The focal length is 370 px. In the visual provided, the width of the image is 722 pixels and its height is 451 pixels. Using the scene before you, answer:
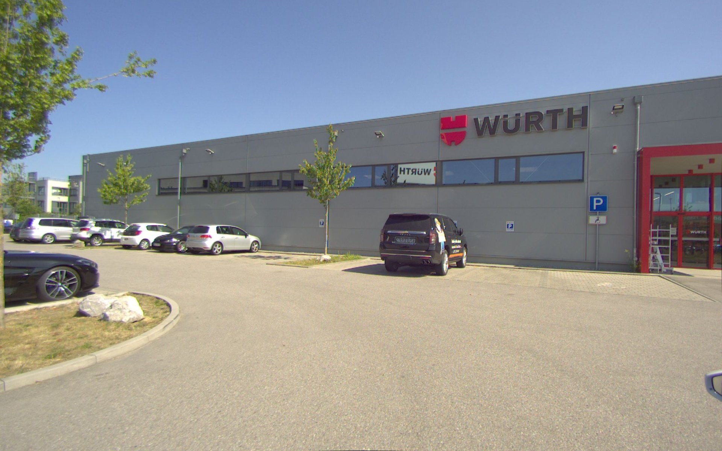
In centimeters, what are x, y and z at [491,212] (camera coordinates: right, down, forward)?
(557, -67, 1615)

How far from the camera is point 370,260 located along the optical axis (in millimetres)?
15505

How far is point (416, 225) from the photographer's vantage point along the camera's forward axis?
36.8 ft

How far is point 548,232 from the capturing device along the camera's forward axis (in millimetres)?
15170

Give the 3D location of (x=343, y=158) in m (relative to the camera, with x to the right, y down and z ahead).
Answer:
(-1.08, -3.52, 19.52)

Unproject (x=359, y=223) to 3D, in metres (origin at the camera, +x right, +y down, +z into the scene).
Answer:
(-0.22, -0.24, 19.07)

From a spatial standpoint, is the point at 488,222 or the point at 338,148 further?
the point at 338,148

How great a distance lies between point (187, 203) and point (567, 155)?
22.5 m

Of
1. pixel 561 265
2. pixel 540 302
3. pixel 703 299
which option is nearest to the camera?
pixel 540 302

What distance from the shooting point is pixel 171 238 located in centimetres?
1906

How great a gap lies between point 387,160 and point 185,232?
1050cm

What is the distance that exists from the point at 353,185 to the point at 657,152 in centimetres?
1256

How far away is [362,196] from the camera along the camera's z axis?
62.3ft

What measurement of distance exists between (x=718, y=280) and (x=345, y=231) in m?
14.2

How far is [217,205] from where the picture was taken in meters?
23.6

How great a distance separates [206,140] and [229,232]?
27.7 feet

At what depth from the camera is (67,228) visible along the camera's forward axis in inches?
999

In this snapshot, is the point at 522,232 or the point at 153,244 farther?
the point at 153,244

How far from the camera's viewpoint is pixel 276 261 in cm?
1383

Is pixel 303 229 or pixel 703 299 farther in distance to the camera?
pixel 303 229

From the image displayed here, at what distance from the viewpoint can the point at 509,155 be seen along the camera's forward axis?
16.0 meters

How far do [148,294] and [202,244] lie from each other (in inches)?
427

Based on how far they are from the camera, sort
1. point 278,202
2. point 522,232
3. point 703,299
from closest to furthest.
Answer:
point 703,299, point 522,232, point 278,202
